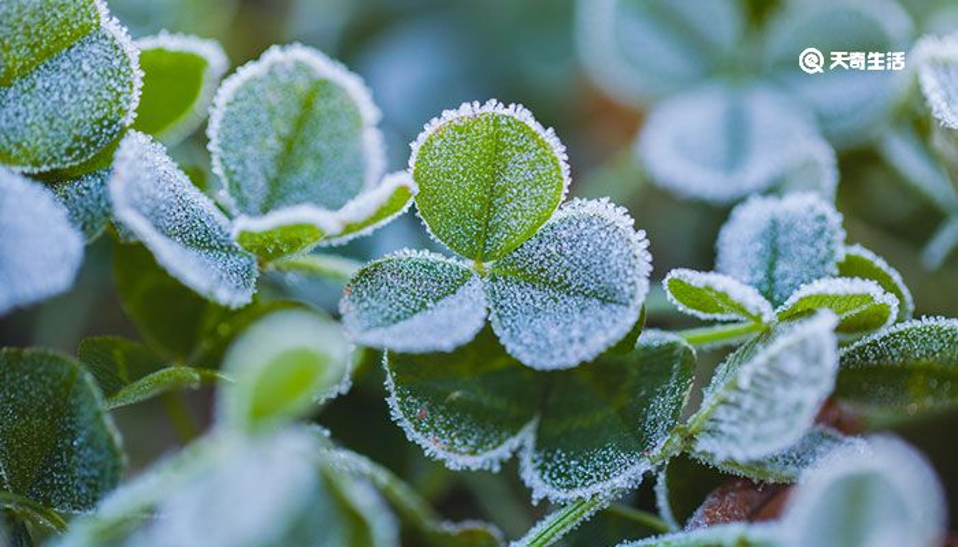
What depth would a depth sensor at the camera report for the green leaf at x=545, y=412?
=> approx. 125 mm
Give the true size of the green leaf at x=545, y=412 along its longest axis.
=> approx. 21 mm
